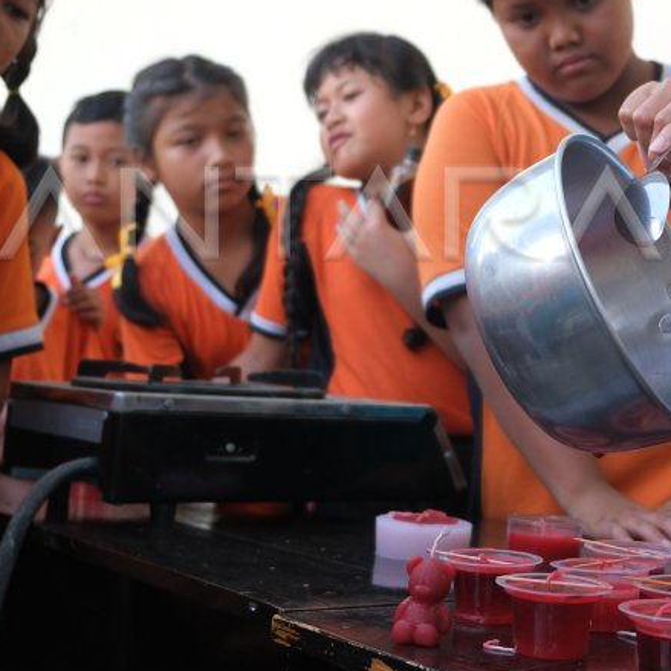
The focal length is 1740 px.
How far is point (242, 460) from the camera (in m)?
1.533
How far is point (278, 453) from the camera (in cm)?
155.6
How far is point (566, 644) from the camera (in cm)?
103.0
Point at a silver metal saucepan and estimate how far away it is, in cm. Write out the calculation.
Position in the image: (592, 307)
Opposite edges: (521, 171), (665, 439)
Size in pixels = √((665 - 521)² + (439 - 171)²) = 304 px
Actual size ≈ 19.2 cm
Distance from the camera = focal length · actual size / size in pixels = 1740 · 19.2 / 304 = 109.9 cm
